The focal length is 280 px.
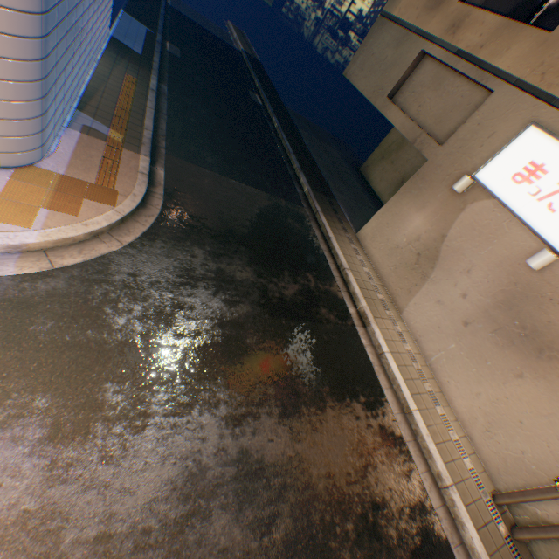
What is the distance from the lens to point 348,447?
4.97 meters

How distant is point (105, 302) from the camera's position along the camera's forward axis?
4.29m

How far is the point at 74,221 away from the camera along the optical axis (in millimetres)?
4629

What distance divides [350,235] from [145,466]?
909 cm

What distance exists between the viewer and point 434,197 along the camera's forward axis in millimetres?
8297

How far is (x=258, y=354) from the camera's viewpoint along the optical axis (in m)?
5.19

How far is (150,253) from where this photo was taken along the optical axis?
531cm

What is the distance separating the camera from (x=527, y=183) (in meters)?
6.27

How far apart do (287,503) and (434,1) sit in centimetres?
1468

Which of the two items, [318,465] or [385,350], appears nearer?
[318,465]

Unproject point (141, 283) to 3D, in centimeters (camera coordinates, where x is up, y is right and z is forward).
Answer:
(-7, -237, 482)

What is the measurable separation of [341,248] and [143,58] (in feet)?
33.5

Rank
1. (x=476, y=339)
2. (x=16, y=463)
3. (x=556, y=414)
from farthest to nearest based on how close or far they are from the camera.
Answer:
(x=476, y=339) > (x=556, y=414) > (x=16, y=463)

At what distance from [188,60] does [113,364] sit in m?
15.6

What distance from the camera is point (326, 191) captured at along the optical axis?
1191cm

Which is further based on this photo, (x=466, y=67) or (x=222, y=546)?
(x=466, y=67)

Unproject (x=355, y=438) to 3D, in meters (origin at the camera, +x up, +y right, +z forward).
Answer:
(-2.94, 1.39, 5.16)

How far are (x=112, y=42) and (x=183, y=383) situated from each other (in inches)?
482

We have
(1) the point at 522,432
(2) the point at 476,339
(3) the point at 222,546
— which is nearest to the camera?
(3) the point at 222,546

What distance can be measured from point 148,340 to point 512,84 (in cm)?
1024

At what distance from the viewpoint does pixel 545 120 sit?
6.39 metres

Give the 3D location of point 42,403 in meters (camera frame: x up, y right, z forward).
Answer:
(-1.42, -2.71, 3.20)

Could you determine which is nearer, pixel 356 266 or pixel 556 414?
pixel 556 414
